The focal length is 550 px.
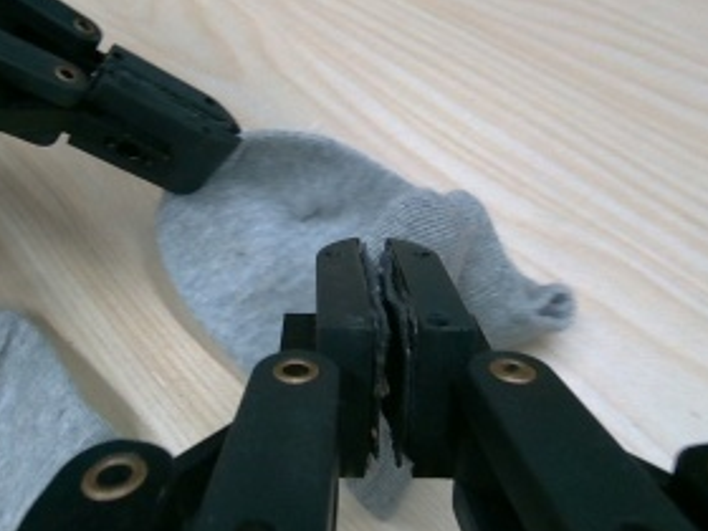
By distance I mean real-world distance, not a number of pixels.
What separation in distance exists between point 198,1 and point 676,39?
0.199 meters

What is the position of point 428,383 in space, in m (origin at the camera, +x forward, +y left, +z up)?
(0.078, -0.010, -0.016)

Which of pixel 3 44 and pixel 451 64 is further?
pixel 451 64

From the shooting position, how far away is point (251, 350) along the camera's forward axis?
14.7 centimetres

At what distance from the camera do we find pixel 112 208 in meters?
0.180

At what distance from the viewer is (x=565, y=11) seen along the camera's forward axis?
0.231m

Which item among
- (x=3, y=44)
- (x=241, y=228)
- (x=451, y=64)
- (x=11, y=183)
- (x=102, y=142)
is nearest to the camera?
(x=3, y=44)

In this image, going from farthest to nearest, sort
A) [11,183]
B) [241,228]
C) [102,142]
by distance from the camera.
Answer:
[11,183], [241,228], [102,142]

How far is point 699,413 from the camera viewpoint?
15.0 centimetres

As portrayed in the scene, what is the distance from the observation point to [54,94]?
0.389 ft

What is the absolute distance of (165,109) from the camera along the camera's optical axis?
13.7 centimetres

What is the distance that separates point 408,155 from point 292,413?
0.469 feet

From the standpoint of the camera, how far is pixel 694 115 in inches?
7.97

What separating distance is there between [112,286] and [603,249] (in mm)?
152

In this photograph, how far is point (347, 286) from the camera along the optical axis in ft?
0.290

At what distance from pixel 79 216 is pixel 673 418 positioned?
0.187m

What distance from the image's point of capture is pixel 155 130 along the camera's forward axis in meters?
0.139

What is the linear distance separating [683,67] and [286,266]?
0.175m

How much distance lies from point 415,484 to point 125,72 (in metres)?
0.126

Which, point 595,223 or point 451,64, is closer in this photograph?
point 595,223

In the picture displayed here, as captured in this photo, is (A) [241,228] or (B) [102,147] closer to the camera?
(B) [102,147]

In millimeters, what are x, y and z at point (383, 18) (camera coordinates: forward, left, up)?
(229, -12, 104)

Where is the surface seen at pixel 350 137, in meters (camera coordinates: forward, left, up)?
(0.196, 0.002, 0.046)
